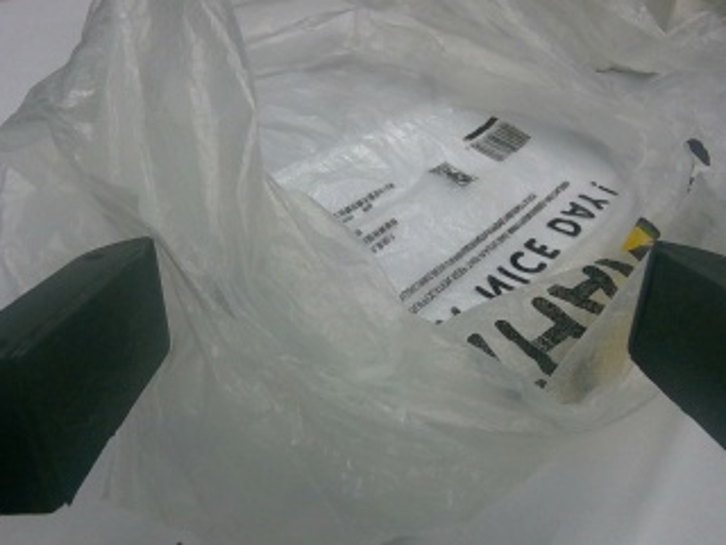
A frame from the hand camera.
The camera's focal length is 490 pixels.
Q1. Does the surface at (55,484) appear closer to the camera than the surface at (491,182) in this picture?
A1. yes

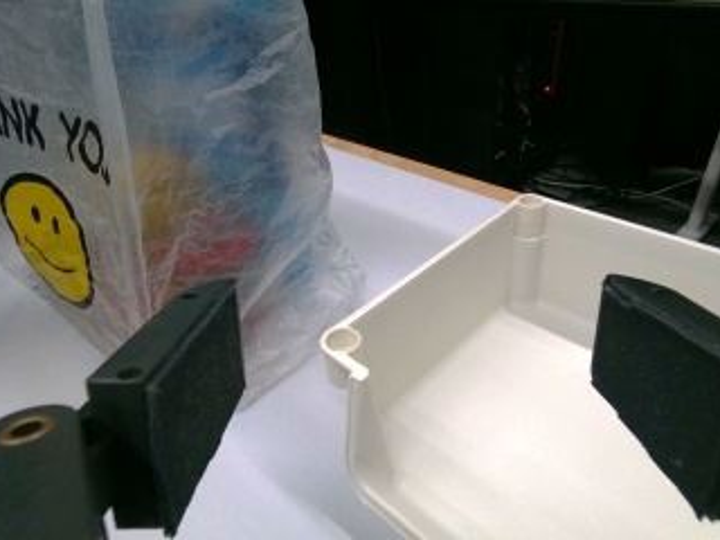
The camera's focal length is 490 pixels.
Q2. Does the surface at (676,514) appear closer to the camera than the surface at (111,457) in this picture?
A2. no

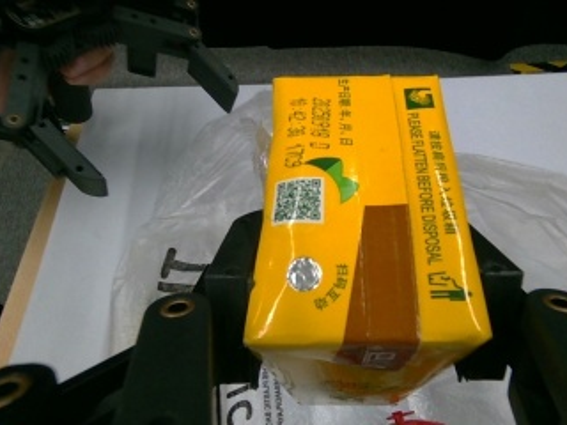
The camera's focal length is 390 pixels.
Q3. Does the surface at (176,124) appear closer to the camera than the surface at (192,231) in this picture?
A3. no

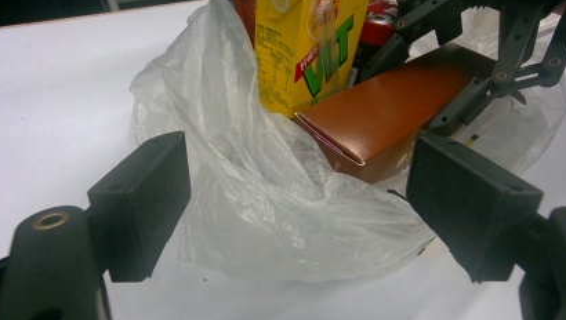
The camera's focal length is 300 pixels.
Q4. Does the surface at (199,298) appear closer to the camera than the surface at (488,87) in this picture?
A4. yes

